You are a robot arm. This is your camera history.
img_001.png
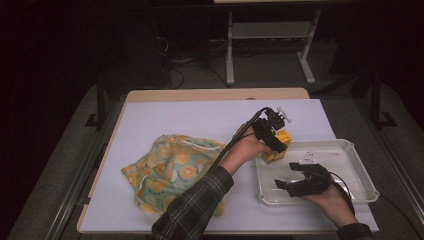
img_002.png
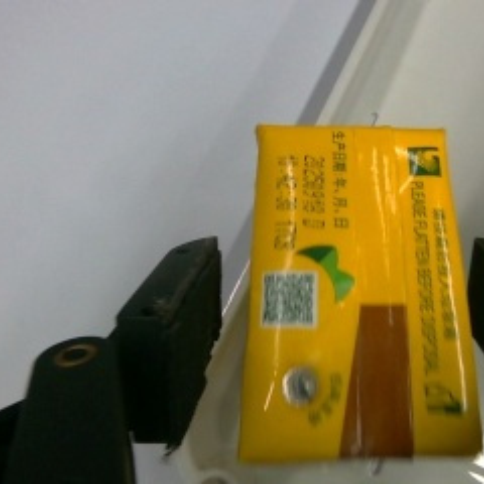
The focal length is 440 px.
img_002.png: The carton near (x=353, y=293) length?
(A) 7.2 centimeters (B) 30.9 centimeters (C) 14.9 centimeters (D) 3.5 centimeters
(A)
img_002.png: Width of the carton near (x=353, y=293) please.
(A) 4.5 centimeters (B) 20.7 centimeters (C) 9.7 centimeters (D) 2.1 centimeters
(A)
